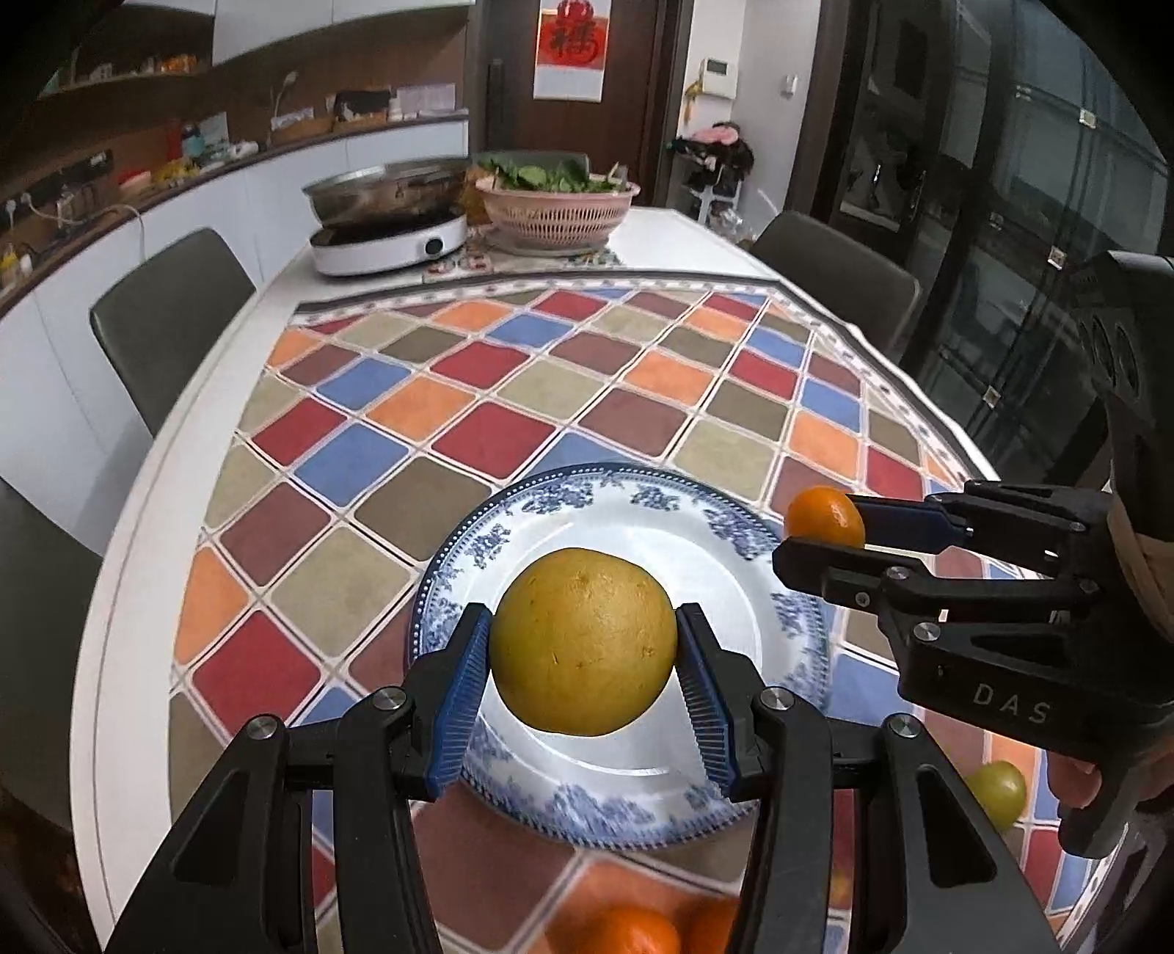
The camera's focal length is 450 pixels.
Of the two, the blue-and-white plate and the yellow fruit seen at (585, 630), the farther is the blue-and-white plate.
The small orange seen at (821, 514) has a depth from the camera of 140 millimeters.
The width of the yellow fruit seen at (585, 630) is 44 millimeters.
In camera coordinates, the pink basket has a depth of 523 millimeters.
